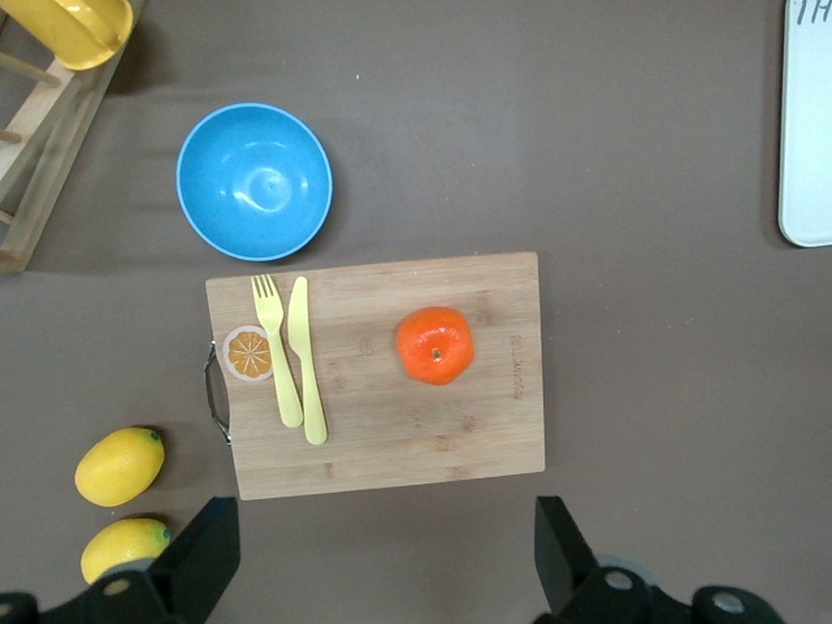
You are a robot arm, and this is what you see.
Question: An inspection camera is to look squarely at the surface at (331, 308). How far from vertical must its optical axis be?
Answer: 0°.

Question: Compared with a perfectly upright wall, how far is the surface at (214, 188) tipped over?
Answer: 47°.

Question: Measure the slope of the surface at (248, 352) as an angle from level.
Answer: 3°.

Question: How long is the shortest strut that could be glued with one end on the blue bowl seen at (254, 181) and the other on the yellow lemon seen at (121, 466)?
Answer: 19.9 cm.

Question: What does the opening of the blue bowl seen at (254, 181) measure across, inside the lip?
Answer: 12.4 cm.

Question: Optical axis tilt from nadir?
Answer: 10°.

